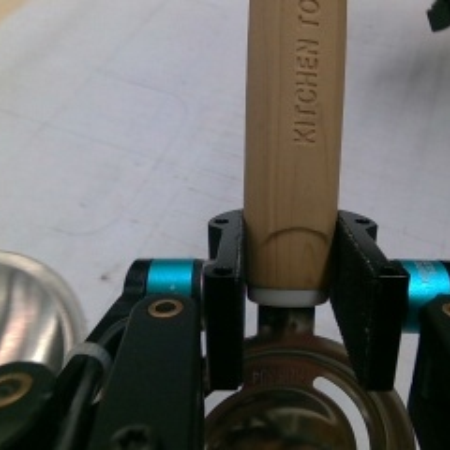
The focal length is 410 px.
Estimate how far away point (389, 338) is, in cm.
7.1
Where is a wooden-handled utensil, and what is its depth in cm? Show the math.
Location: (293, 139)
Endpoints: (245, 151), (339, 154)
Size in pixels = √((339 - 245)² + (154 - 151)²) = 94 px
True size ≈ 2.0 cm
Depth = focal length × true size / size in pixels = 410 × 2.0 / 94 = 8.7 cm
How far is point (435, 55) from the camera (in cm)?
36.6
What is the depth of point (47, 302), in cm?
22.7
